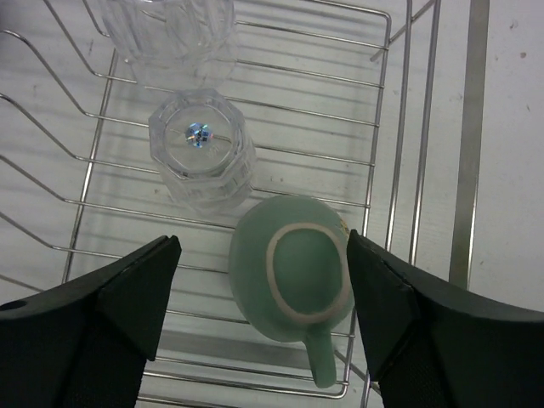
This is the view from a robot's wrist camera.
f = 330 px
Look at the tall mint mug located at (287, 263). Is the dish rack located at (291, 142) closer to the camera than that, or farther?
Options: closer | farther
farther
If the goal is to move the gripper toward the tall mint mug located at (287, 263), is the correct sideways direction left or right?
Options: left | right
right
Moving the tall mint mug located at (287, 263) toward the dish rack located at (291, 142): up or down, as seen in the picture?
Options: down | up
up
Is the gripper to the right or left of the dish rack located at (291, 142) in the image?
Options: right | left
left
